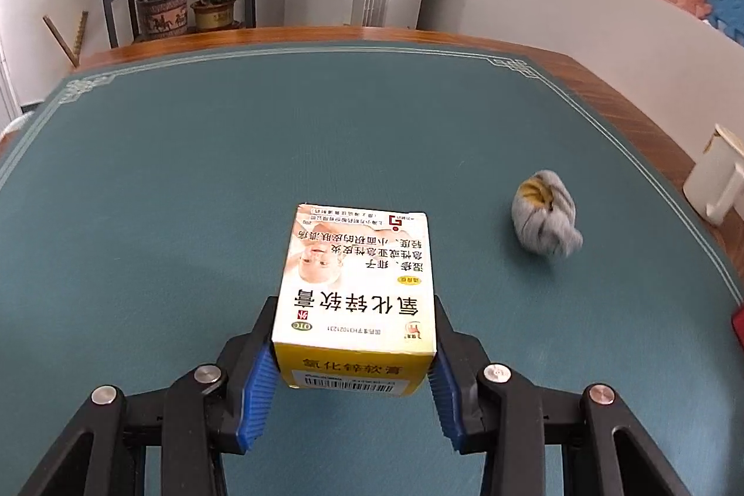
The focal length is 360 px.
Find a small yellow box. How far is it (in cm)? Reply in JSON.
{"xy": [355, 312], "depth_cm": 9.4}
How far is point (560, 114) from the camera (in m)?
0.39
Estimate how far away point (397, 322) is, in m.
0.09
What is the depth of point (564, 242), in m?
0.19
